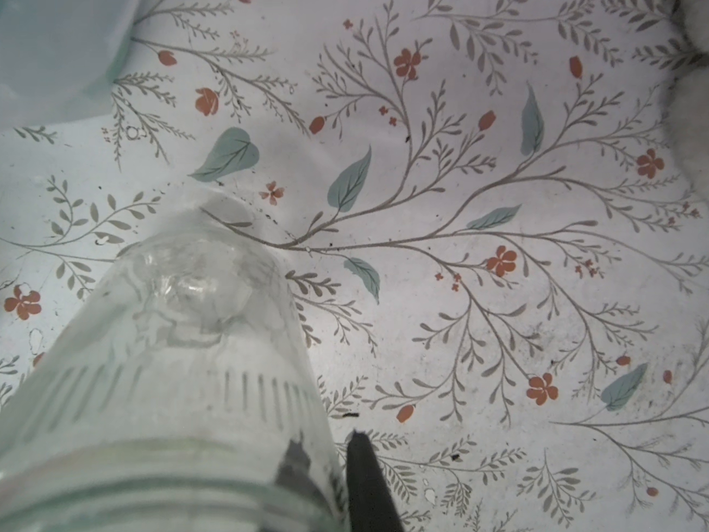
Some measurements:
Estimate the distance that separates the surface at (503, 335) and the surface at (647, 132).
The surface at (647, 132) lies at a distance from the surface at (503, 335) of about 12.4 cm.
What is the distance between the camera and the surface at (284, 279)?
The surface at (284, 279) sits 18.7 cm from the camera.
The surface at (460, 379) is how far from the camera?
Along the camera's viewing axis, the surface at (460, 379) is 21.3 cm out.
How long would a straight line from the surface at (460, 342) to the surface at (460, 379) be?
The surface at (460, 342) and the surface at (460, 379) sit about 2.1 cm from each other.
